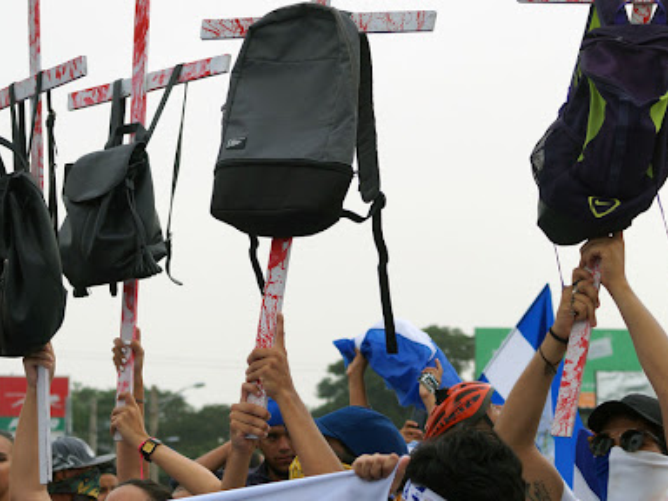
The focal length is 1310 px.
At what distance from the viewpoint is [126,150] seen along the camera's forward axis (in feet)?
14.4

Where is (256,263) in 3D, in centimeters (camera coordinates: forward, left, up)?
(426, 25, -4)

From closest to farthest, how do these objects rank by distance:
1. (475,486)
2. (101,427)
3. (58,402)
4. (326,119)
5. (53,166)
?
1. (475,486)
2. (326,119)
3. (53,166)
4. (58,402)
5. (101,427)

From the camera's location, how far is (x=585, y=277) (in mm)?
3593

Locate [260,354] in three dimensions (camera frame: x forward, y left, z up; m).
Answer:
(4.00, 0.23, -0.32)

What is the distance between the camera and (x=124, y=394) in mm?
4549

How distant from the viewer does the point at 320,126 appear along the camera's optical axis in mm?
3953

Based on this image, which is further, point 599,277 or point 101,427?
point 101,427

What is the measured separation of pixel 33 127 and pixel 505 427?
214 cm

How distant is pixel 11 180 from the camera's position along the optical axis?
449cm

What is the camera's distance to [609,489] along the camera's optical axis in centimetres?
448

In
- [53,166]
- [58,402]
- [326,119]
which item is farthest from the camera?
[58,402]

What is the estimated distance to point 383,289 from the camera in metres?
4.03

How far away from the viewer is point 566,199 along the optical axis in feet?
11.6

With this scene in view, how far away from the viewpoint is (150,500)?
4084 mm

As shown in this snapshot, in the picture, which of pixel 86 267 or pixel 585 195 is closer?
pixel 585 195

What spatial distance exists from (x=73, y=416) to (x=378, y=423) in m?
69.0

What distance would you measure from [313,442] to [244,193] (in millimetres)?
788

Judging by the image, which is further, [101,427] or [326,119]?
[101,427]

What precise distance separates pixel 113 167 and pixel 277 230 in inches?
27.7

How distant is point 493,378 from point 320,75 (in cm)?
405

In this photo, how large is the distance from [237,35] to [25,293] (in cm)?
112

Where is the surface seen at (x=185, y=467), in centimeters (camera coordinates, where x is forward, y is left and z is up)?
(448, 51, -74)
